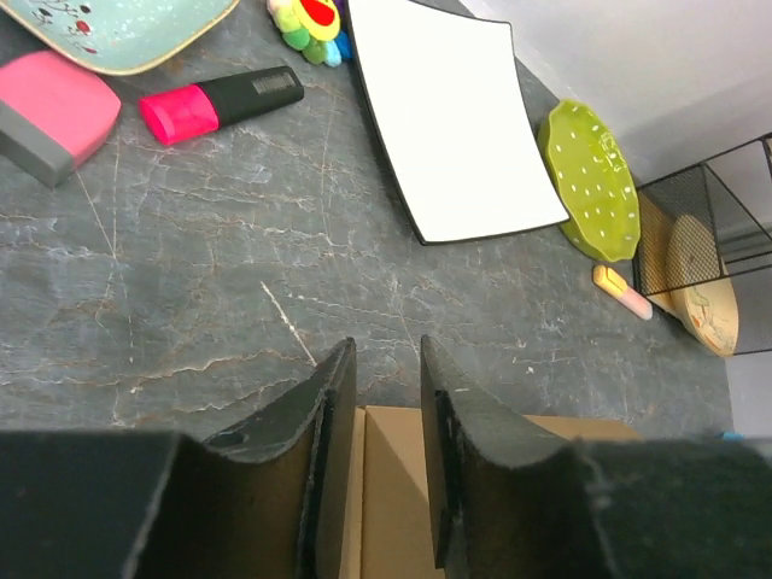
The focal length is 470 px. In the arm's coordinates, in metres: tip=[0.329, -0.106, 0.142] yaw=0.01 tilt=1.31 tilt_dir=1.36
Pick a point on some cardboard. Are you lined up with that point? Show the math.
Cardboard: pixel (387, 545)
Spot straight below the gripper: (228, 395)
Gap right in the picture: about 0.068 m
Gap up in the picture: about -0.072 m
Picture right, in the arm's axes = (cos(yaw), sin(yaw)) = (cos(0.01), sin(0.01)) = (1.000, 0.010)
Picture up, in the arm's axes = (-sin(yaw), cos(yaw)) = (-0.010, 1.000)
Move = gap right * picture right + gap up * picture up = 0.068 * (1.000, 0.010) + (-0.072) * (-0.010, 1.000) = (0.069, -0.071) m
Target = tip + move = (0.329, -0.106) + (0.069, -0.071) = (0.398, -0.177) m
Distance to move = sqrt(0.069^2 + (-0.071)^2) = 0.099 m
Lined up (within 0.02 m)? 0.099 >= 0.02, so no
